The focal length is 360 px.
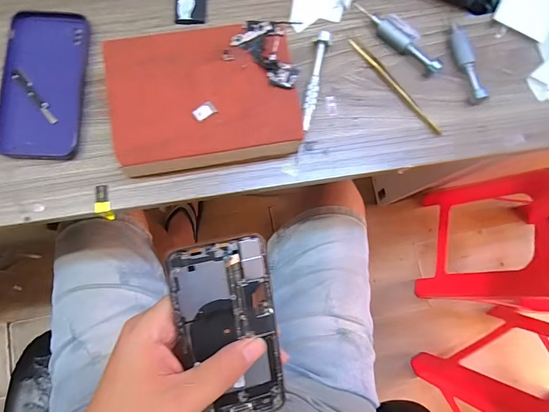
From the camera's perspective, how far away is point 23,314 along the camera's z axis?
951mm

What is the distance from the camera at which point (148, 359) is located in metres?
0.23

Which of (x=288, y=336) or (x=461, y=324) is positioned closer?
(x=288, y=336)

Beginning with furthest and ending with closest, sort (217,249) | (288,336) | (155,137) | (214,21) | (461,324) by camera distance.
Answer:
(461,324), (288,336), (214,21), (155,137), (217,249)

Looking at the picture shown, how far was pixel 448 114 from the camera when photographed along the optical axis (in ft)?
1.23

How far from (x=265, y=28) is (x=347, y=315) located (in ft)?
1.20

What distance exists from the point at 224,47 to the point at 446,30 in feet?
0.77

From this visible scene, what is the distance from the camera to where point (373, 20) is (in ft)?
1.21

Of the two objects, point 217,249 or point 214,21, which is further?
point 214,21

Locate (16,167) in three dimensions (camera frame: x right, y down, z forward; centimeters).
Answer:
(-23.5, -3.5, 31.0)

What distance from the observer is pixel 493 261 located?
112.1 cm

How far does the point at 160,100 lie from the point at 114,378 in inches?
8.39

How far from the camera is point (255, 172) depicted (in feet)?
1.11

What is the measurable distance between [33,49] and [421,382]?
1143mm

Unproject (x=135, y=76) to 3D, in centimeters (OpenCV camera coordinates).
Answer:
(-11.8, -11.0, 29.7)

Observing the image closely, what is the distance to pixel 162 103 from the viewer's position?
0.976 feet

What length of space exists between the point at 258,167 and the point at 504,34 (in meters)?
0.29

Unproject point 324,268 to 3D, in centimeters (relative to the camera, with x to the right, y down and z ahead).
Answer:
(6.8, 8.8, 50.7)

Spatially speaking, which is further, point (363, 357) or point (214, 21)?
point (363, 357)

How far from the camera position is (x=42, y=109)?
31.9cm

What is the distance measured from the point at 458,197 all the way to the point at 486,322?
14.38 inches

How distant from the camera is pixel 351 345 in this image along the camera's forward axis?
476 millimetres

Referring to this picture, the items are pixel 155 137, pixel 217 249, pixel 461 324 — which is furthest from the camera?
pixel 461 324
